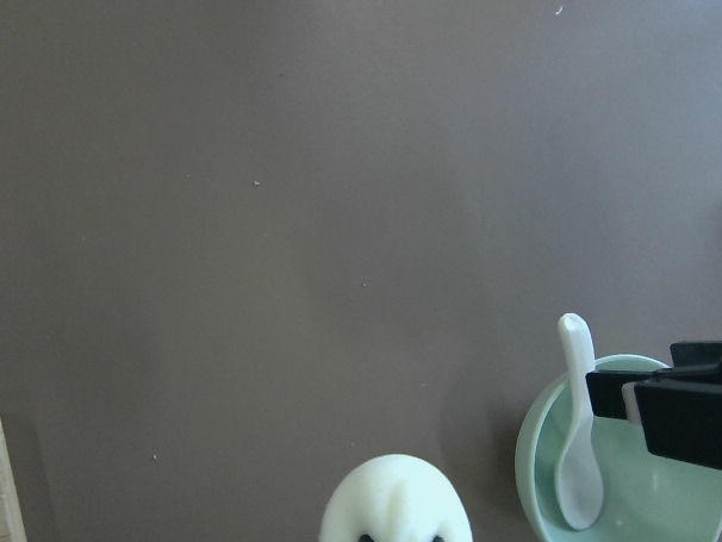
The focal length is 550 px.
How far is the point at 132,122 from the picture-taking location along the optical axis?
1.133ft

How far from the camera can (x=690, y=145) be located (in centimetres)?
44.3

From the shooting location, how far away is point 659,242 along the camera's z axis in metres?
0.419

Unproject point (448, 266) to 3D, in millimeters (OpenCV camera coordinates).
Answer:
(59, -3, 376)

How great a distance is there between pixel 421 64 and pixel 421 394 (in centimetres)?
23.2

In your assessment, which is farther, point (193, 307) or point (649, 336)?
point (649, 336)

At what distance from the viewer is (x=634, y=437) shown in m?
0.367

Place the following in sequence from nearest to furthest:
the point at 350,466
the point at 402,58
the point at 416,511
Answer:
the point at 416,511, the point at 350,466, the point at 402,58

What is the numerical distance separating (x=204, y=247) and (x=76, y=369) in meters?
0.100

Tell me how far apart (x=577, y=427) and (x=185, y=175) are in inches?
11.38

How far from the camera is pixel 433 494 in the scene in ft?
0.505

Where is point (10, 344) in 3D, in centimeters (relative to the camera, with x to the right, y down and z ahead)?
(-19.5, 4.1, 30.9)

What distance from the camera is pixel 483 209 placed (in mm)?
390

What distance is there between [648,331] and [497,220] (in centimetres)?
13.9

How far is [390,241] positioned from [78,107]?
0.693 ft

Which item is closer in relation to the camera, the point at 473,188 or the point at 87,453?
the point at 87,453

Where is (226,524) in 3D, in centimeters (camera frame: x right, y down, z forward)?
(-7.7, 14.5, 31.7)

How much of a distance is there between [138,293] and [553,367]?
27.4cm

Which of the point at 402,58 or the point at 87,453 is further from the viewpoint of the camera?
the point at 402,58

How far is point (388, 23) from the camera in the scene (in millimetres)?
399

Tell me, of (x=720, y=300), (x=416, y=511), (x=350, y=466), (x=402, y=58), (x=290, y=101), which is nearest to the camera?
(x=416, y=511)

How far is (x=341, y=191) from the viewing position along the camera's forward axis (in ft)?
1.208

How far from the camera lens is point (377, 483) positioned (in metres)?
0.156
